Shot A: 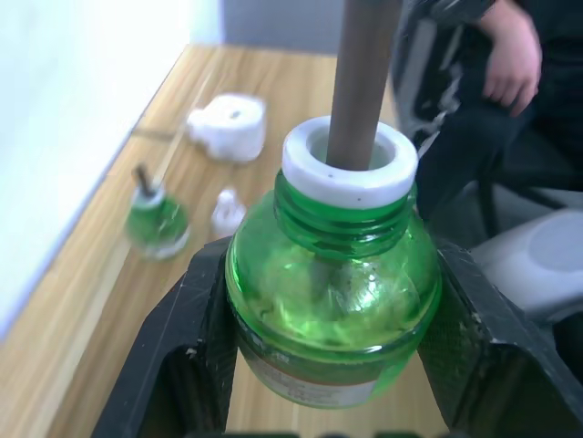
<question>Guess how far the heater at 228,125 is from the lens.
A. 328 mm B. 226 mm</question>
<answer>A</answer>
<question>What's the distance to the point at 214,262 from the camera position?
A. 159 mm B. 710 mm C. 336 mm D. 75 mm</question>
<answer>D</answer>
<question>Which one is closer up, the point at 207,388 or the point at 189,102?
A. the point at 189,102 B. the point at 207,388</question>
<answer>B</answer>
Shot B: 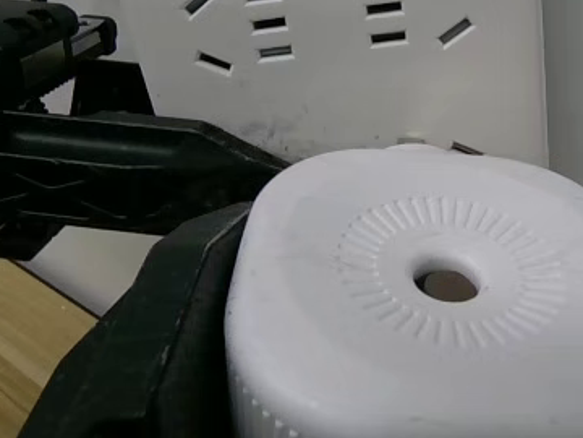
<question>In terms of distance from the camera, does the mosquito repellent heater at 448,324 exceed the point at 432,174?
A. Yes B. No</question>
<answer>B</answer>
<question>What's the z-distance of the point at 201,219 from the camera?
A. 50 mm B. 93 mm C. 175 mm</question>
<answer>B</answer>
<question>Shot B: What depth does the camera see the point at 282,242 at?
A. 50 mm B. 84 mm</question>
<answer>B</answer>
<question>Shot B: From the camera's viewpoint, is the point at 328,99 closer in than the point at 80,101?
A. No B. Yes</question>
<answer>B</answer>
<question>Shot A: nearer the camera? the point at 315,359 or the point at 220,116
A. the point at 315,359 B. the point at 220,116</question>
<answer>A</answer>
